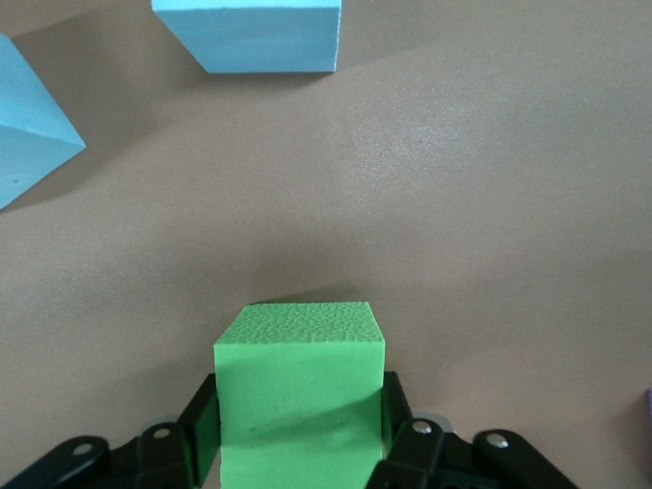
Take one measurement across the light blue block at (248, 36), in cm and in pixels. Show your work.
Physical size ≈ 6.0 cm
Opposite edges: (177, 36), (338, 36)
Size in pixels = 338 − 177 = 161 px
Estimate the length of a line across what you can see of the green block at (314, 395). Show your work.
Physical size ≈ 5.6 cm
Opposite edges: (218, 395), (379, 395)
Size in pixels = 379 − 218 = 161 px
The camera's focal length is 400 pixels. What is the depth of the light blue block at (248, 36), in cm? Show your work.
Depth = focal length × physical size ÷ size in pixels = 400 × 6.0 ÷ 161 = 14.9 cm
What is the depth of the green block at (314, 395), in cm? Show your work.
Depth = focal length × physical size ÷ size in pixels = 400 × 5.6 ÷ 161 = 13.9 cm
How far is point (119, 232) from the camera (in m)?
0.190
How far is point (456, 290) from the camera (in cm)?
19.5
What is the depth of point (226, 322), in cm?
19.5
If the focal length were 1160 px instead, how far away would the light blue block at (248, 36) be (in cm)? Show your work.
Depth = focal length × physical size ÷ size in pixels = 1160 × 6.0 ÷ 161 = 43.2 cm
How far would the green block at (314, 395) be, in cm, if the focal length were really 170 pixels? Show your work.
Depth = focal length × physical size ÷ size in pixels = 170 × 5.6 ÷ 161 = 5.9 cm
